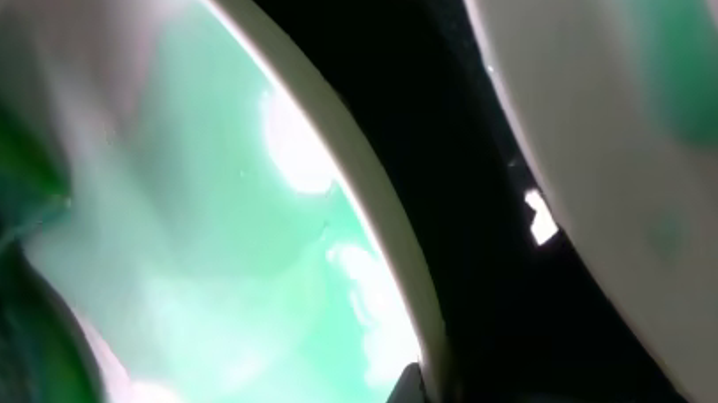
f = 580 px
the surface at (209, 122) depth: 11.7 centimetres
farther from camera (the surface at (605, 161) vs the surface at (370, 308)): the surface at (370, 308)
nearer to lens (the surface at (131, 368) / the surface at (236, 262)): the surface at (236, 262)
the surface at (646, 128) camera distance: 7.4 centimetres
depth reading for the surface at (358, 52): 9.8 centimetres
